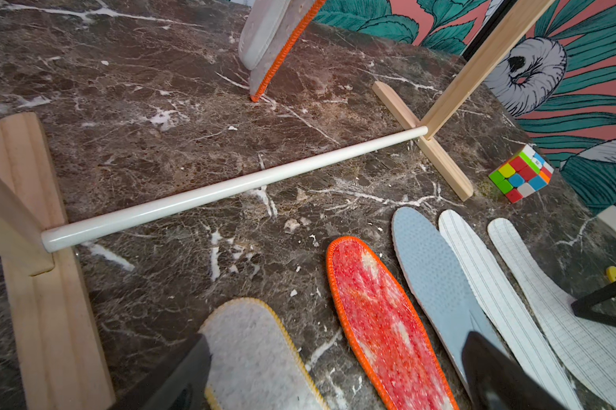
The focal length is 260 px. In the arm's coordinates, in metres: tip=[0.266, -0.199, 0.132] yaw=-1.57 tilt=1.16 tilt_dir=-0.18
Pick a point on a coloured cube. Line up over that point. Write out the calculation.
Coloured cube: pixel (521, 176)
Spot straight below the gripper: (269, 377)
Gap right in the image ≈ 0.342 m
Gap up in the image ≈ 0.249 m
Image right, in the arm's axes = (cos(yaw), sin(yaw)) = (cos(-1.57), sin(-1.57)) = (0.001, -1.000)
Image up, in the arm's axes = (-sin(yaw), cos(yaw)) = (1.000, 0.001)
Move = gap right · image right + gap up · image up = 0.342 · (0.001, -1.000) + 0.249 · (1.000, 0.001) = (0.249, -0.342) m
New position = tip + move = (0.266, -0.199) + (0.249, -0.342) = (0.515, -0.541) m
Distance to move = √(0.249² + (-0.342)²) = 0.423 m
Lined up before the move (within 0.02 m)? 0.423 ≥ 0.02, so no
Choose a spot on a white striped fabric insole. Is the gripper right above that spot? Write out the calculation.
White striped fabric insole: pixel (595, 349)
Spot straight below the gripper: (269, 377)
Gap right in the image ≈ 0.389 m
Gap up in the image ≈ 0.038 m
Image right, in the arm's axes = (cos(yaw), sin(yaw)) = (cos(-1.57), sin(-1.57)) = (0.001, -1.000)
Image up, in the arm's axes = (-sin(yaw), cos(yaw)) = (1.000, 0.001)
Move = gap right · image right + gap up · image up = 0.389 · (0.001, -1.000) + 0.038 · (1.000, 0.001) = (0.038, -0.389) m
New position = tip + move = (0.266, -0.199) + (0.038, -0.389) = (0.304, -0.588) m
Distance to move = √(0.038² + (-0.389)²) = 0.391 m
Lined up (within 0.02 m)? 0.391 ≥ 0.02, so no
